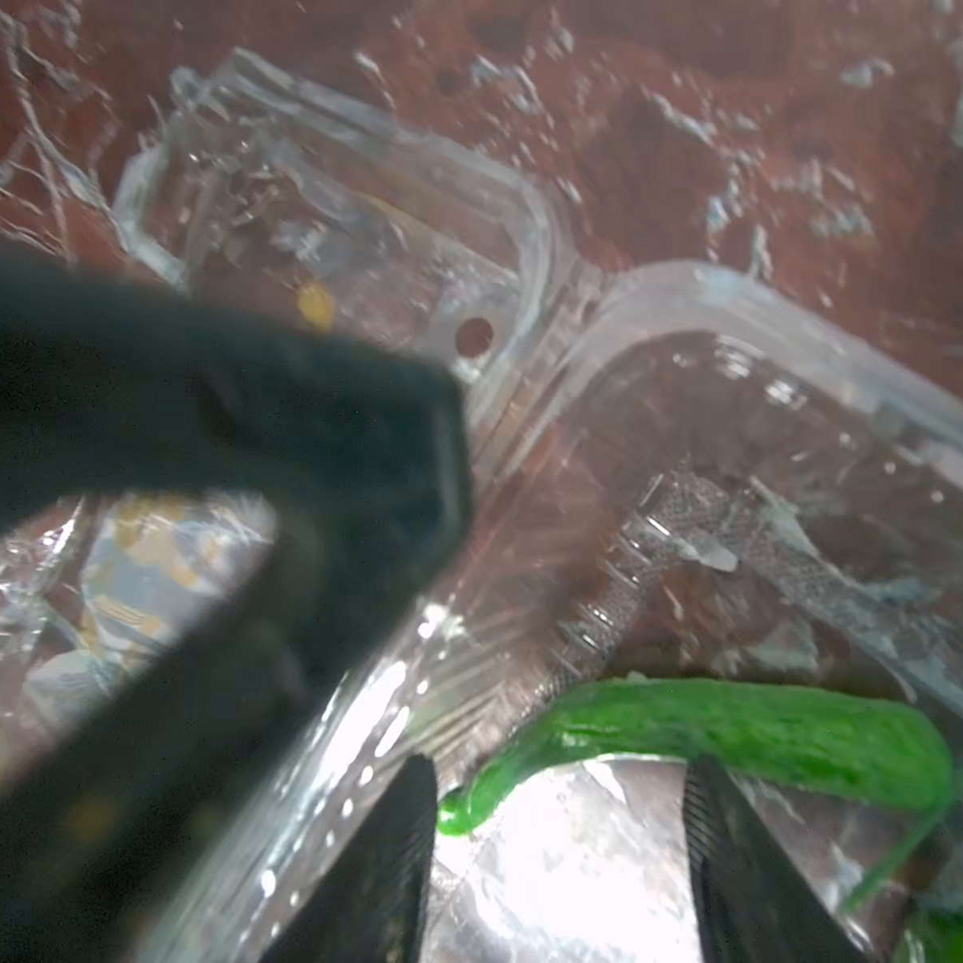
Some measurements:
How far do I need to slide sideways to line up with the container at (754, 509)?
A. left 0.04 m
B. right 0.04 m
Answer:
B.
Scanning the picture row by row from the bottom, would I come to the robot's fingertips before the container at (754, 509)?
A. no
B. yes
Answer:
B.
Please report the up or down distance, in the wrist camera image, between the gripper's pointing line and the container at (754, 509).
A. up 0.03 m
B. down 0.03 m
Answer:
A.
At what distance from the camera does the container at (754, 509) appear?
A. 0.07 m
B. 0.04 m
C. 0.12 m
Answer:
C.
